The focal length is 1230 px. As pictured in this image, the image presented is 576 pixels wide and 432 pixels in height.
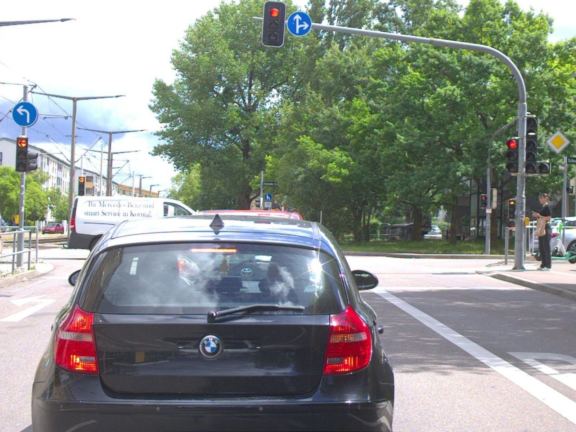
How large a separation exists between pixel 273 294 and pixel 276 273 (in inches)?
29.0

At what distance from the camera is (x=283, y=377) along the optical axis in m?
5.30

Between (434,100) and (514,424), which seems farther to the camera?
(434,100)

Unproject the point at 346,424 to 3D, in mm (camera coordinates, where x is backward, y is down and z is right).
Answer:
(-5331, 896, 254)

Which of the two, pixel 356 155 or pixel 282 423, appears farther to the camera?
pixel 356 155

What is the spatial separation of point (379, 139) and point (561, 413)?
55.1 metres

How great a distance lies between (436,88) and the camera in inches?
2387

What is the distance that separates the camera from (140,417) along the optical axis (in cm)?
522

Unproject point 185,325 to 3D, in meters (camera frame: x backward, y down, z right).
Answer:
(-5.29, 0.47, -0.44)

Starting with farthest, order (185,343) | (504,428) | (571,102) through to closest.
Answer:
(571,102) → (504,428) → (185,343)

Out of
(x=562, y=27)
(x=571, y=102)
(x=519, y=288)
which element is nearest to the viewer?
(x=519, y=288)

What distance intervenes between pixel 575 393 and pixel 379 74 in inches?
2367

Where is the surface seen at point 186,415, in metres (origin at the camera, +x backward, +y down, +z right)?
(-5.25, 0.85, -0.43)

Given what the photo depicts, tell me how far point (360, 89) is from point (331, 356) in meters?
66.8

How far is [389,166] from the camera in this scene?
63901 millimetres

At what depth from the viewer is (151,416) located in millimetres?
5211

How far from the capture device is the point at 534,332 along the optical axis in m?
15.3

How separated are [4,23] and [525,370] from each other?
44646mm

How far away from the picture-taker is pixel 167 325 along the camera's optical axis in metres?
5.35

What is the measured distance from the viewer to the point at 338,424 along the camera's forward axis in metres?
5.36

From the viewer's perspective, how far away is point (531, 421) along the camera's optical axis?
8807mm

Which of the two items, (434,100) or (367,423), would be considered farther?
(434,100)

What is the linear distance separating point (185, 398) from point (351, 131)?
62.3 meters
